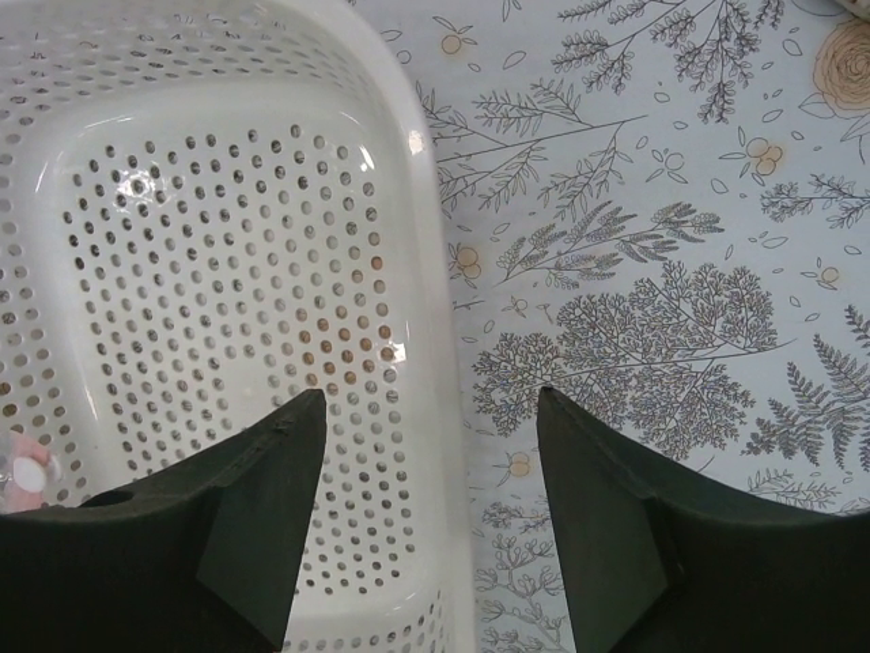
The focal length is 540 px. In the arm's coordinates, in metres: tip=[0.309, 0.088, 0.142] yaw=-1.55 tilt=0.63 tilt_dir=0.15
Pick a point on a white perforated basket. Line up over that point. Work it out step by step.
White perforated basket: at (432, 204)
Going straight down, the gripper lands at: (443, 358)
Offset right in the picture ≈ -0.003 m
Offset up in the picture ≈ 0.053 m
Picture right, in the arm's axes = (cos(yaw), sin(yaw)) = (cos(-1.55), sin(-1.55)) = (0.021, -1.000)
Picture up, in the arm's axes = (-sin(yaw), cos(yaw)) = (1.000, 0.021)
Move = offset right × picture right + offset up × picture up = -0.003 × (0.021, -1.000) + 0.053 × (1.000, 0.021) = (0.053, 0.004) m
New position = tip + move = (0.309, 0.088) + (0.053, 0.004) = (0.362, 0.092) m
Length of the move = √(0.053² + 0.004²) = 0.053 m
Already lined up (within 0.02 m)? 0.053 ≥ 0.02, so no
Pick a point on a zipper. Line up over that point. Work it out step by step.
Zipper: at (21, 467)
Going straight down, the gripper lands at: (443, 358)
Offset right in the picture ≈ -0.189 m
Offset up in the picture ≈ -0.061 m
Picture right, in the arm's axes = (cos(yaw), sin(yaw)) = (cos(-1.55), sin(-1.55)) = (0.021, -1.000)
Picture up, in the arm's axes = (-sin(yaw), cos(yaw)) = (1.000, 0.021)
Move = offset right × picture right + offset up × picture up = -0.189 × (0.021, -1.000) + (-0.061) × (1.000, 0.021) = (-0.065, 0.188) m
New position = tip + move = (0.309, 0.088) + (-0.065, 0.188) = (0.244, 0.276) m
Length of the move = √((-0.065)² + 0.188²) = 0.199 m
Already lined up (within 0.02 m)? 0.199 ≥ 0.02, so no
